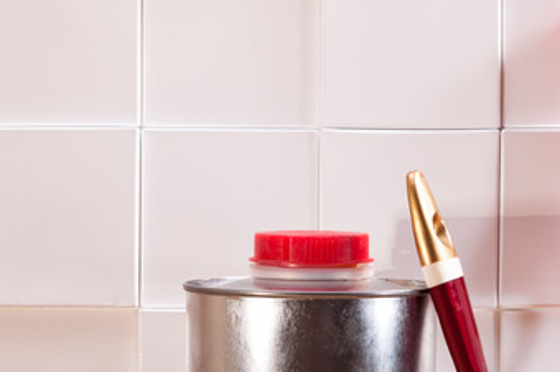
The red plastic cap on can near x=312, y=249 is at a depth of 71 cm.
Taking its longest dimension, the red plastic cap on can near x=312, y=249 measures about 5 cm.
